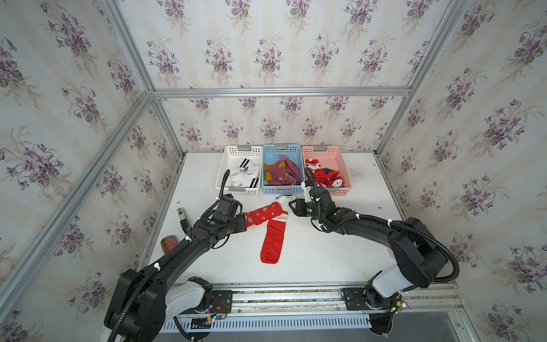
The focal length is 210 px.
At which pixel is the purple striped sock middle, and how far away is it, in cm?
(285, 172), 102.8 cm
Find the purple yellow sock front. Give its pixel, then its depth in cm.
(270, 175), 107.7 cm
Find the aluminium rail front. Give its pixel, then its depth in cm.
(249, 301), 74.9 cm
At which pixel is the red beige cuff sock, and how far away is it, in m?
(283, 217), 0.953 m
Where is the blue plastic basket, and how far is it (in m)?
(282, 164), 1.051 m
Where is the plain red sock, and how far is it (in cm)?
(272, 246), 86.7 cm
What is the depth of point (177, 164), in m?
1.22
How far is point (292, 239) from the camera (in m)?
0.90
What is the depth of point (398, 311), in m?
0.70
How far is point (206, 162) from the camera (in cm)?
121.2
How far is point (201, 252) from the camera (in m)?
0.55
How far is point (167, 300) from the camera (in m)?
0.49
